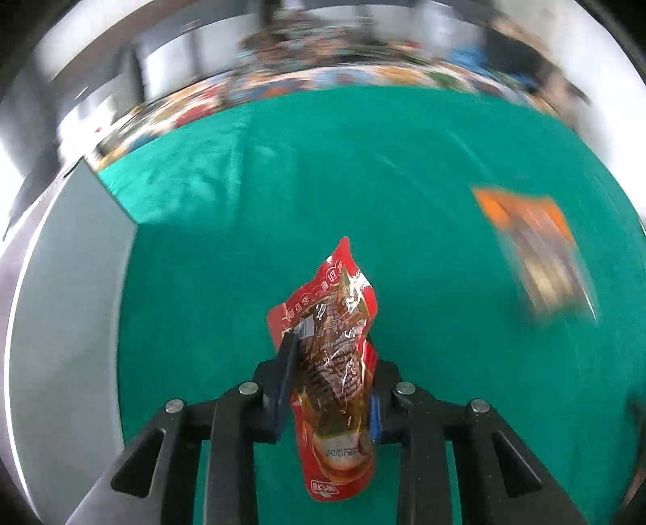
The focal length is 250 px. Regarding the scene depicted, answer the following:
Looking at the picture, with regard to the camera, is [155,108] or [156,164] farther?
[155,108]

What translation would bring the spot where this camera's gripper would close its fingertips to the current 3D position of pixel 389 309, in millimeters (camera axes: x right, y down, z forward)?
(38, -16, 12)

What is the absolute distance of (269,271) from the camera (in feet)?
0.53

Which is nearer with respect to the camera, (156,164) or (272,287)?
(272,287)

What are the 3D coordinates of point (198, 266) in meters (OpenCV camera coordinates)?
(-0.094, -0.008, 0.167)

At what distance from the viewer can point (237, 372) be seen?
5.20 inches

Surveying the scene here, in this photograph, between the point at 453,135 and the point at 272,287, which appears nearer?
the point at 272,287

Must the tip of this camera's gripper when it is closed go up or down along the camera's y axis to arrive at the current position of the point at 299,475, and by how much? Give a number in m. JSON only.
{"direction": "down", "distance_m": 0.073}

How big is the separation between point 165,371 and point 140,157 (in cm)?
33.9

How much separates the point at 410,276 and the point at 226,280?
12.2cm

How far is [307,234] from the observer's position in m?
0.17

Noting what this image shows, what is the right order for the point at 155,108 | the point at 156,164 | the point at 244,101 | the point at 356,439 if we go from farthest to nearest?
the point at 155,108 → the point at 244,101 → the point at 156,164 → the point at 356,439

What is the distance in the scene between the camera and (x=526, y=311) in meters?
0.13

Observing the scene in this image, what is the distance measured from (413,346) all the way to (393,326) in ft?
0.05

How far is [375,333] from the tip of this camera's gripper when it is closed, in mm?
29

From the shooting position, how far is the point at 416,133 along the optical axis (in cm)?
22.6

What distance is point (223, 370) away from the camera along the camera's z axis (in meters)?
0.13

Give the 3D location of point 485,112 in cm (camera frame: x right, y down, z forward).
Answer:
(24.7, -25.4, 26.2)

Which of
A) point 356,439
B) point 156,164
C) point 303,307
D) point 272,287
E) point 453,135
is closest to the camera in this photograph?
point 356,439

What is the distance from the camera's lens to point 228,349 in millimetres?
139

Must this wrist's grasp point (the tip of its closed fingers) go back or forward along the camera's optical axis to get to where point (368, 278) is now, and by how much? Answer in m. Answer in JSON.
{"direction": "forward", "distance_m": 0.022}

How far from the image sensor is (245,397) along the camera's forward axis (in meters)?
0.07

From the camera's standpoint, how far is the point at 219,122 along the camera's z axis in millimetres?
277

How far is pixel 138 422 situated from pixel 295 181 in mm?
228

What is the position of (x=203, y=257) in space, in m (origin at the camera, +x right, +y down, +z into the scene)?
(-0.093, -0.015, 0.171)

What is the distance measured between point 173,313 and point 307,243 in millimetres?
109

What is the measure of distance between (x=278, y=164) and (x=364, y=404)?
0.21 meters
